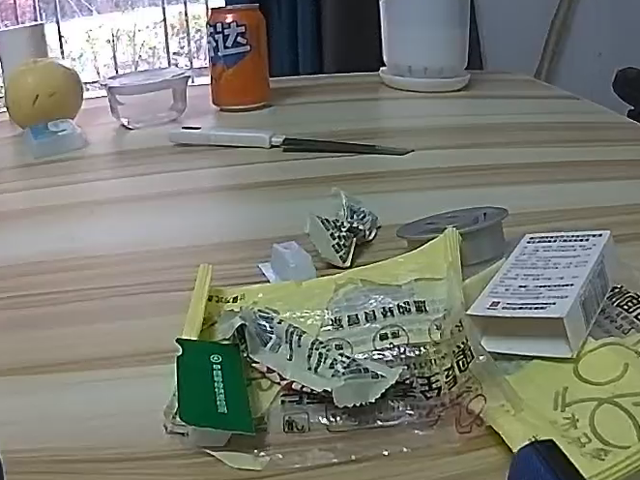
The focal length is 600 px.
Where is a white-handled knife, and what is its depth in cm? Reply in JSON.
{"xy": [187, 135], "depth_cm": 49.9}
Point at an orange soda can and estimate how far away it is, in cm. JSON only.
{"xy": [235, 30], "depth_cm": 56.5}
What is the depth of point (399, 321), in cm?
22.3
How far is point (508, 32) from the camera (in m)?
1.391
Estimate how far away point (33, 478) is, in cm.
17.7
